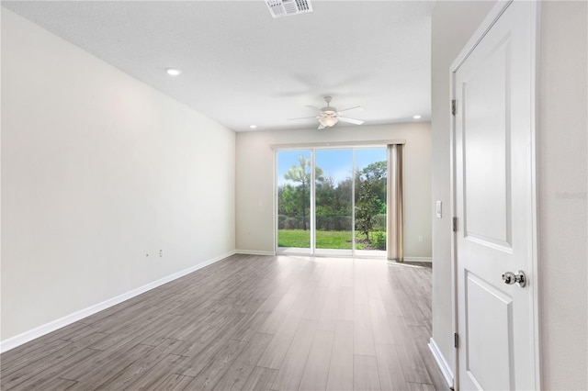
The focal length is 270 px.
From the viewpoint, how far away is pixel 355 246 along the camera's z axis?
5930mm

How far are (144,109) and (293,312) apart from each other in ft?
11.0

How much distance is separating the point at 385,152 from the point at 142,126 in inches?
181

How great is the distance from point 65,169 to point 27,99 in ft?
2.22

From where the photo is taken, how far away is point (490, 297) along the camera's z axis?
133 cm

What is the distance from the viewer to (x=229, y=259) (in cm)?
576

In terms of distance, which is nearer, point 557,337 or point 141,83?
point 557,337

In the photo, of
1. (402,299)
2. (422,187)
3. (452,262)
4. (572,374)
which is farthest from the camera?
(422,187)

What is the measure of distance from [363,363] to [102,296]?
115 inches

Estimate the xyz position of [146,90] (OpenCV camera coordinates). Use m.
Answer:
(-2.08, -1.48, 3.77)

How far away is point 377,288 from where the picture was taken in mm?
3848

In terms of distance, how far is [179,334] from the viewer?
252 cm

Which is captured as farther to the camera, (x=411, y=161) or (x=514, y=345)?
(x=411, y=161)

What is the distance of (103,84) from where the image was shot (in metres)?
3.11

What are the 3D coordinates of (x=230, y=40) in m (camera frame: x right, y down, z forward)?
(-0.64, -1.56, 2.69)

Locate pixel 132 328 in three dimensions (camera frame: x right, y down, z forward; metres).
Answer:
(-1.59, 1.31, 2.65)

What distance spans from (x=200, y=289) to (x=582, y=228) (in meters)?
3.92

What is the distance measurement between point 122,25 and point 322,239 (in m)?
4.97

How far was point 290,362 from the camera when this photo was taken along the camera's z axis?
6.82 feet

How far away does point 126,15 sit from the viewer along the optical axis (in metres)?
2.32

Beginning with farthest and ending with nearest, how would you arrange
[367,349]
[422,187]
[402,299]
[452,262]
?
1. [422,187]
2. [402,299]
3. [367,349]
4. [452,262]

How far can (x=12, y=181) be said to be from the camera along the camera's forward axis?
90.0 inches

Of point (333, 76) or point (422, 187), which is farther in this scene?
point (422, 187)
